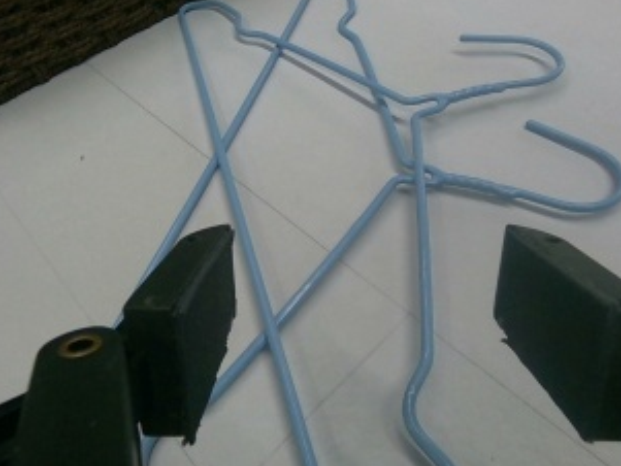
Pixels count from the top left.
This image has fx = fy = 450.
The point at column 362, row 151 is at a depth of 23.1cm.
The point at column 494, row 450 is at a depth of 14.0cm.
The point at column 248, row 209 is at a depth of 21.6cm.
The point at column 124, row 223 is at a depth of 22.0cm.
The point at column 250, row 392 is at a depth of 16.2cm.
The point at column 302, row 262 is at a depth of 19.4cm.
